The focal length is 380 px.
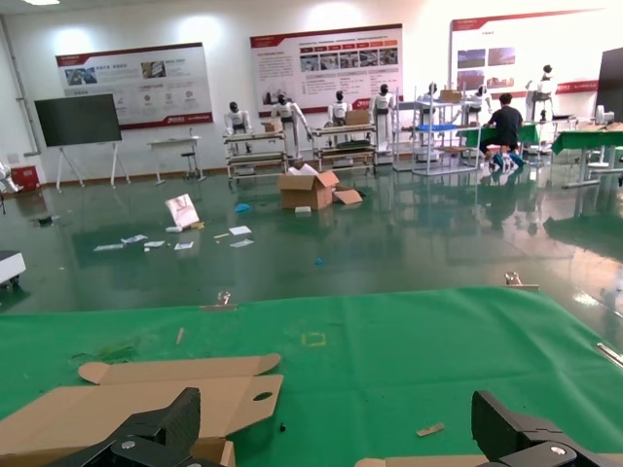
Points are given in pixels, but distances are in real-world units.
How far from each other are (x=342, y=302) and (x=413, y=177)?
5.739 metres

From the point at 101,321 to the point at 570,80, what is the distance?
7.815m

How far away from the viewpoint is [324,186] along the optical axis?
4.251 metres

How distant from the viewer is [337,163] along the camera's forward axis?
697.8cm

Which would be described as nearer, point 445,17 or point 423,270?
point 423,270

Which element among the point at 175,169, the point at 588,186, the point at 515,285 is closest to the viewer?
the point at 515,285

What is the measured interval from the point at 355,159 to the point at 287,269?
444.4 centimetres

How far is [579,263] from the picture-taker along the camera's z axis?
282.2 cm

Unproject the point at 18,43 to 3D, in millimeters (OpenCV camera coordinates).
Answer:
(-4915, -3216, 6298)

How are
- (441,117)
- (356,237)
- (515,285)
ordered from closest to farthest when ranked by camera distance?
(515,285) < (356,237) < (441,117)

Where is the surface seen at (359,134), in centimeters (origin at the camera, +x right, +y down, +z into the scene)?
(84.8, -186.4, 703.2)

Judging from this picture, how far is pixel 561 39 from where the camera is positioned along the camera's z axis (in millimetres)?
6140

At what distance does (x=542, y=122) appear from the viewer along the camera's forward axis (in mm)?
6261

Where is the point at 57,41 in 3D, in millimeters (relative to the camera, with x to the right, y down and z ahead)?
(-4310, -3282, 6355)

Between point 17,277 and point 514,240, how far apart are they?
4132 millimetres

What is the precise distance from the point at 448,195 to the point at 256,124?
3.780 metres

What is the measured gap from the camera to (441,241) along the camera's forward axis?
3.384 meters

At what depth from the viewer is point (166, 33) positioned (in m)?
6.518

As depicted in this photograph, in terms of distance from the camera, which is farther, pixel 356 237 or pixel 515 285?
pixel 356 237

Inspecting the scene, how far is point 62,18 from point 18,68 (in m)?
1.148

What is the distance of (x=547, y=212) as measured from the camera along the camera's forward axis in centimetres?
400.9

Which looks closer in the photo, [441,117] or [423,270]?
[423,270]

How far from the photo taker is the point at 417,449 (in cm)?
40.9
